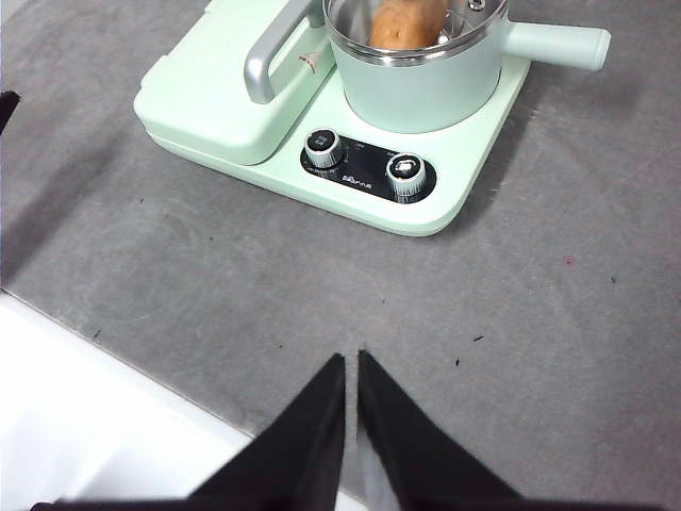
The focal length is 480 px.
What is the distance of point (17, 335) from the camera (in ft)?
1.616

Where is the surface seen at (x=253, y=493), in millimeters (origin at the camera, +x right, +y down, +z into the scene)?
(-13, 33, 67)

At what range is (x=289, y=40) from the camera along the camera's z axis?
46.5cm

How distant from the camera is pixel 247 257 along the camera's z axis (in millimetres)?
485

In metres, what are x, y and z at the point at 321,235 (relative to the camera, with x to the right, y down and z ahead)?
(-0.028, -0.018, 0.481)

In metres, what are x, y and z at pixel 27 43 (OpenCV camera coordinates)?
(-0.508, -0.333, 0.754)

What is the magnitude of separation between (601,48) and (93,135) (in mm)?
578

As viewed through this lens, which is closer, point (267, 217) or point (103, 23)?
point (267, 217)

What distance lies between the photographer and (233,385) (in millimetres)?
424

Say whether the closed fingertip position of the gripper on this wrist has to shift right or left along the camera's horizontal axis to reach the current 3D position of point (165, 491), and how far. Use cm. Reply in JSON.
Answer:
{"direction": "left", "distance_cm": 15.0}

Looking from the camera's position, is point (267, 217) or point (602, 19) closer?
point (267, 217)

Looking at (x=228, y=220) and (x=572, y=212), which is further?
(x=228, y=220)

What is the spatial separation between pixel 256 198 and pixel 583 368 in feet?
1.149

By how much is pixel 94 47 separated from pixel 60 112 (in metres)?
0.128

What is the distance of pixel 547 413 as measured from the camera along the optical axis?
366mm

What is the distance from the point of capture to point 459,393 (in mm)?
385

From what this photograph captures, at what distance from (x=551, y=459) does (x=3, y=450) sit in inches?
18.52

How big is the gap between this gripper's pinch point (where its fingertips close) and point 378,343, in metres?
0.299

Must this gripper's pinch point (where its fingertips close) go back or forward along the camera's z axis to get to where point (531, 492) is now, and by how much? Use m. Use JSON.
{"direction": "forward", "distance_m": 0.221}

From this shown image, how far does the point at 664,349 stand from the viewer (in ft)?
1.222

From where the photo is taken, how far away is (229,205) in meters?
0.521

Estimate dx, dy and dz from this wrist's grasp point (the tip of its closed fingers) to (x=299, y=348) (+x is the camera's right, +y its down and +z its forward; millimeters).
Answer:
(-45, 55, 305)

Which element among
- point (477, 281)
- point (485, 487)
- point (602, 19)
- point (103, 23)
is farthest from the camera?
point (103, 23)

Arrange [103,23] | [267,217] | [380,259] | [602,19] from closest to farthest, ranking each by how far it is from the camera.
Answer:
[380,259]
[267,217]
[602,19]
[103,23]

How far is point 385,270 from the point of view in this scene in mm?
449

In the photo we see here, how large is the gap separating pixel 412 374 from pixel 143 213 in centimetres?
34.8

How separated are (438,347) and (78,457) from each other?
0.327 m
